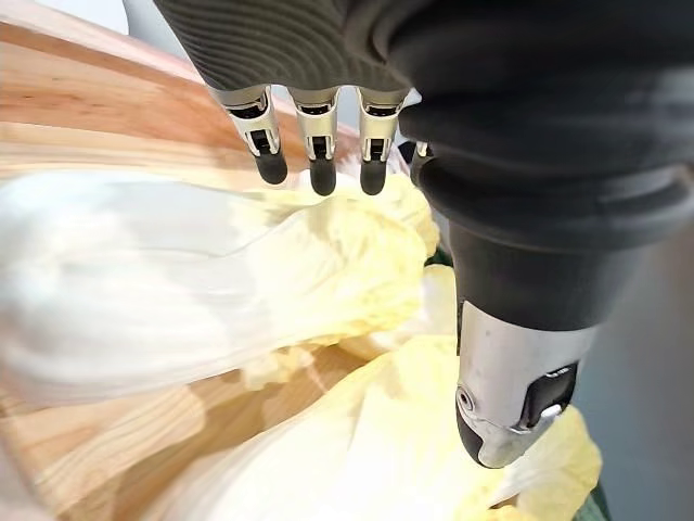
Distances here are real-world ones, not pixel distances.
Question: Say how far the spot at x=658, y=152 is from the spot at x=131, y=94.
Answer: About 16.7 cm.

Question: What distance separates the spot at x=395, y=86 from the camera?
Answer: About 9.0 cm.

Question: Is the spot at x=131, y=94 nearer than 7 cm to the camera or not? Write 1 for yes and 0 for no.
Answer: 0

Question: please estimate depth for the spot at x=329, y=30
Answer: About 7.0 cm.

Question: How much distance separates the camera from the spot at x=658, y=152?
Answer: About 4.6 cm.

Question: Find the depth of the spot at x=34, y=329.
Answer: About 7.8 cm.

